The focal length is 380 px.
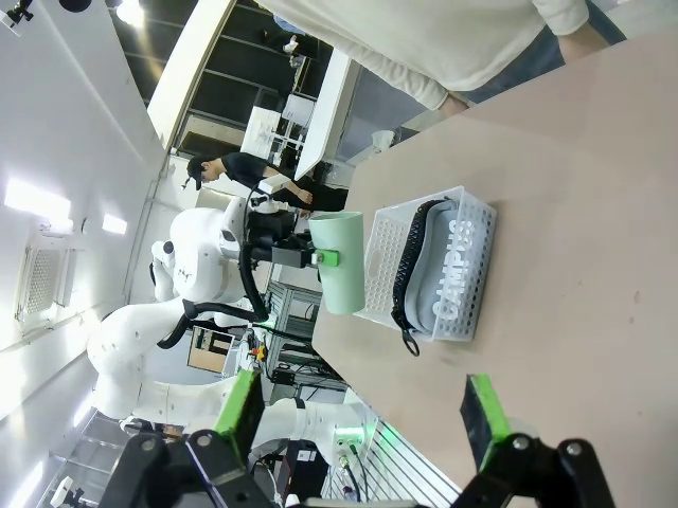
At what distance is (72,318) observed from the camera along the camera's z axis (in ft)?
9.84

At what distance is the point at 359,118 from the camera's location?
7.360 ft

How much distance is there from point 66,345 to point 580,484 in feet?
12.93

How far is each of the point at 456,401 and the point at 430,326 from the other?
0.397ft

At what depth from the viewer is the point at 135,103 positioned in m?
3.24

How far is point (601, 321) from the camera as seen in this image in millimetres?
318

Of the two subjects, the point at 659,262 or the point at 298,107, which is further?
the point at 298,107

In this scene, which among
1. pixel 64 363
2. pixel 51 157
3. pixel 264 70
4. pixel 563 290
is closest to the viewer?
pixel 563 290

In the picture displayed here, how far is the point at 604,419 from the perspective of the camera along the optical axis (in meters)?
0.28

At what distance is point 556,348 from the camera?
0.36 m

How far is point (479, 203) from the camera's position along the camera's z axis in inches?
19.75

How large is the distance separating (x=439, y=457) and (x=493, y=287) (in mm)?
257

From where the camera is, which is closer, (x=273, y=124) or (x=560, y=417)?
(x=560, y=417)

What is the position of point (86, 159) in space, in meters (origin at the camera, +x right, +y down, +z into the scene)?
(-2.104, -0.855, 2.611)

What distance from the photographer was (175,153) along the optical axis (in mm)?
4881

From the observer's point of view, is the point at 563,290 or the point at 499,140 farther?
the point at 499,140

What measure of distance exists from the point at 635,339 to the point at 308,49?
539.4cm

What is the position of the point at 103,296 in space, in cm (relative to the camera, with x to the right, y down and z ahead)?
(-272.3, 39.9, 381.6)

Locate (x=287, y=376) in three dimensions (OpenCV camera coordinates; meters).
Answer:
(-0.323, 0.706, 2.282)

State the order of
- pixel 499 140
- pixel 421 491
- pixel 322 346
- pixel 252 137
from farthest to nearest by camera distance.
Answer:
pixel 252 137 → pixel 322 346 → pixel 421 491 → pixel 499 140

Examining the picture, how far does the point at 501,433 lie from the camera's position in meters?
0.09

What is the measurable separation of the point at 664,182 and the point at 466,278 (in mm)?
287

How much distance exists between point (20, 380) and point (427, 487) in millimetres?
2904
